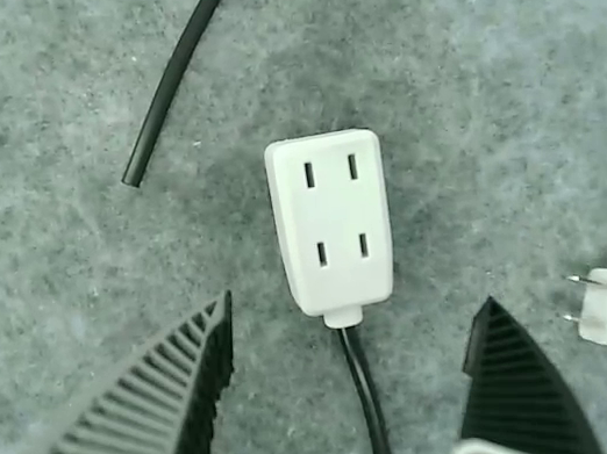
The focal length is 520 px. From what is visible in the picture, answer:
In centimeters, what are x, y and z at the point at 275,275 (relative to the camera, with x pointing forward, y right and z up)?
(16.2, -0.9, -1.5)

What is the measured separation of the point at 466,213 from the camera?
173mm

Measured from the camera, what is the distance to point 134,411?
84 millimetres

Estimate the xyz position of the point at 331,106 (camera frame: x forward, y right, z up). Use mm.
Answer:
(165, 9, 38)

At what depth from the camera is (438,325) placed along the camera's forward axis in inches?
6.74

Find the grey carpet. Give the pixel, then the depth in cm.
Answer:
(527, 85), 17.6 cm

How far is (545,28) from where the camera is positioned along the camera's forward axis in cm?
17.7

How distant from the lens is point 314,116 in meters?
0.164

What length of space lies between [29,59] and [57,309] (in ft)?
0.237

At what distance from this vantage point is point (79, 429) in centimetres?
8.0

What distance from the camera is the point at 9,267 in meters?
0.148

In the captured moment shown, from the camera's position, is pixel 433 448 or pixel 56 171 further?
pixel 433 448

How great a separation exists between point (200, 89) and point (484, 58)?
0.092 m

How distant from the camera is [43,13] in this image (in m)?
0.150

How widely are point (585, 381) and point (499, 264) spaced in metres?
0.051

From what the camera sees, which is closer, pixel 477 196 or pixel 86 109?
pixel 86 109

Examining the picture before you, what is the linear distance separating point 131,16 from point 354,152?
78mm

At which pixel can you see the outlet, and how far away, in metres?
[329, 225], 0.142 metres
